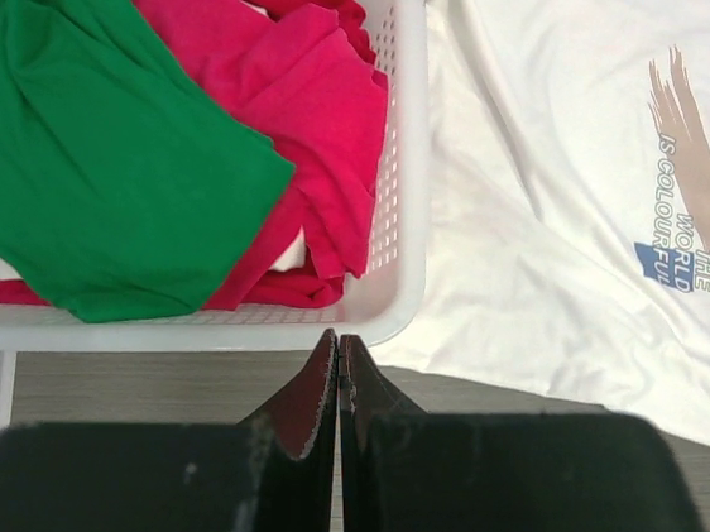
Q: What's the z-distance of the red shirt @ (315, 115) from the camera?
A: approx. 29.4 cm
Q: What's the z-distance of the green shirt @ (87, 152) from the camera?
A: approx. 28.0 cm
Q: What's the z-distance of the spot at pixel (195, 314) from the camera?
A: approx. 30.1 cm
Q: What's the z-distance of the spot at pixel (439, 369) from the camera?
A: approx. 36.1 cm
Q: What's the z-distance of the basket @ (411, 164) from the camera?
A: approx. 28.1 cm
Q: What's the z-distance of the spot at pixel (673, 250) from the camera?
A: approx. 38.2 cm
